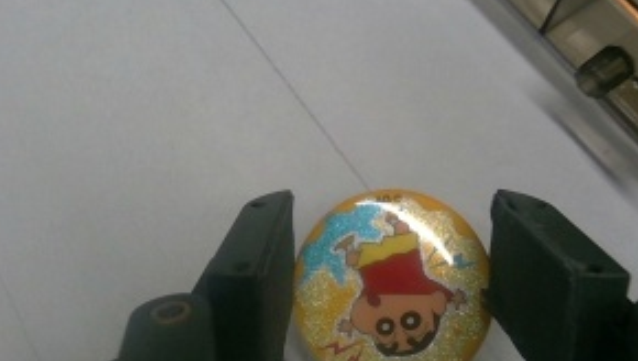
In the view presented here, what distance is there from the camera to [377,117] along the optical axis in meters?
0.137

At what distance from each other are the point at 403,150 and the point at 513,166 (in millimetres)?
30

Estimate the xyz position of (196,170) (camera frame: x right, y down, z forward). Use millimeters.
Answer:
(-33, -3, 135)

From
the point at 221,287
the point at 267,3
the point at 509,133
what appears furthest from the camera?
the point at 267,3

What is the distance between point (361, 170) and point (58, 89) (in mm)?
93

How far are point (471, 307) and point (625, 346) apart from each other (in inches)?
1.05

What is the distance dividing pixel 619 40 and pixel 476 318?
8.1 cm

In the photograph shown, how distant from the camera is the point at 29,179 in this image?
0.452 ft

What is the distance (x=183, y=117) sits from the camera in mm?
141

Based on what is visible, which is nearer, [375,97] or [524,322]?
[524,322]

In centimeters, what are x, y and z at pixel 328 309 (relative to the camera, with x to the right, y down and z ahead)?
(0.2, 2.3, 8.5)

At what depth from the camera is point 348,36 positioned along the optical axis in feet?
0.480

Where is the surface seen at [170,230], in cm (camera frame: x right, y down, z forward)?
(-3.9, 1.3, 13.0)

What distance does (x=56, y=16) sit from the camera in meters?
0.157

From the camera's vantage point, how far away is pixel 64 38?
154 mm

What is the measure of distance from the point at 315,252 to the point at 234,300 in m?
0.022

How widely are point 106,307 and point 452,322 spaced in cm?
8.8

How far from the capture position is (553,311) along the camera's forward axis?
0.224 ft

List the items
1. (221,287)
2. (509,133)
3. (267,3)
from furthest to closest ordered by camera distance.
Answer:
(267,3) > (509,133) > (221,287)

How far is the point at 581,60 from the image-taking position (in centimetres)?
13.1

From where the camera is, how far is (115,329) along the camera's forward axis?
122 mm

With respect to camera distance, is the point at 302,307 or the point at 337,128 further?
the point at 337,128

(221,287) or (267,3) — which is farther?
(267,3)
